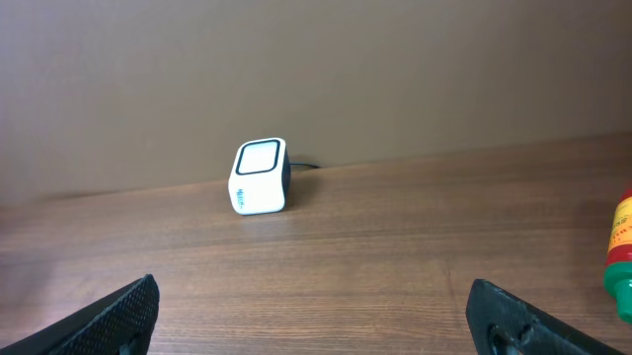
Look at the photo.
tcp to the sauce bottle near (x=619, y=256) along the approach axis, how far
About 148 millimetres
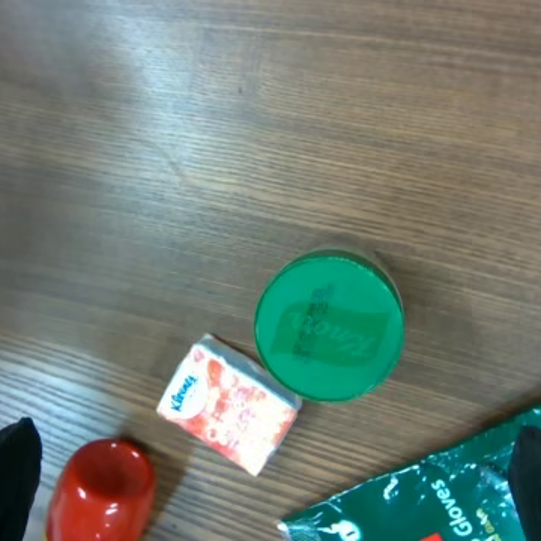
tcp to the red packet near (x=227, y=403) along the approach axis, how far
About 157 millimetres
